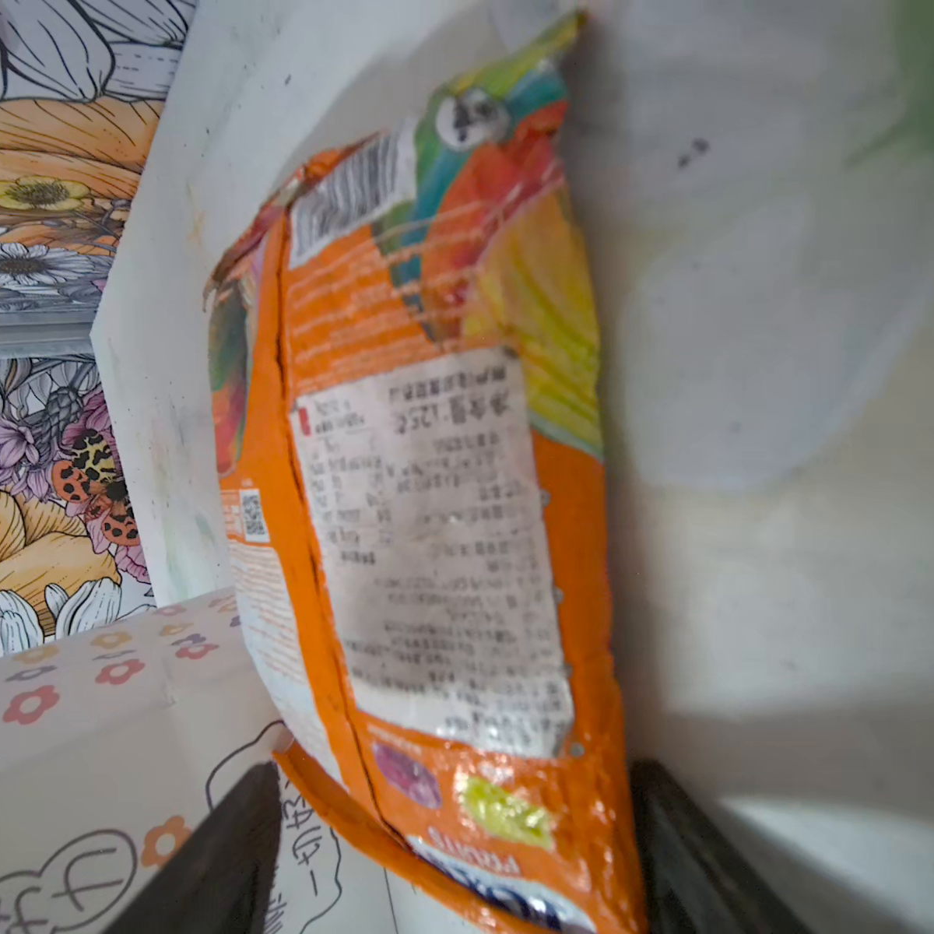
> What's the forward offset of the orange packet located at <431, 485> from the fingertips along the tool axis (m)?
About 0.012 metres along the axis.
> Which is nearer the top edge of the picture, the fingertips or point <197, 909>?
The fingertips are nearer the top of the picture than point <197, 909>.
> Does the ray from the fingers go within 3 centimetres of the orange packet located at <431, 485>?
no
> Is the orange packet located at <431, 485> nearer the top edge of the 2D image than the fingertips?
Yes.
